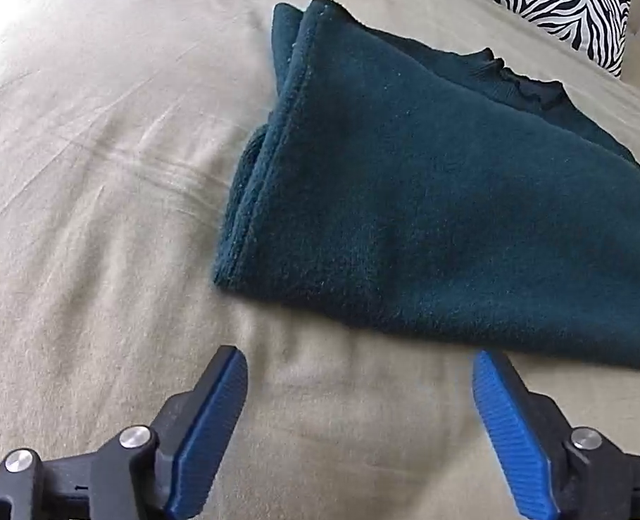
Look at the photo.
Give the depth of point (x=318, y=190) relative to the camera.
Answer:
19.6 centimeters
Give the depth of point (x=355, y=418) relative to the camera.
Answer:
14.8 centimeters
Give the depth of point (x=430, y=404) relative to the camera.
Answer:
16.0 centimeters
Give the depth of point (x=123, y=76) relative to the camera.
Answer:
20.2 centimeters
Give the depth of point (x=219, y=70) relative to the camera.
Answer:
23.1 centimeters
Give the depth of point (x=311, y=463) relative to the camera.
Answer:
13.4 centimeters
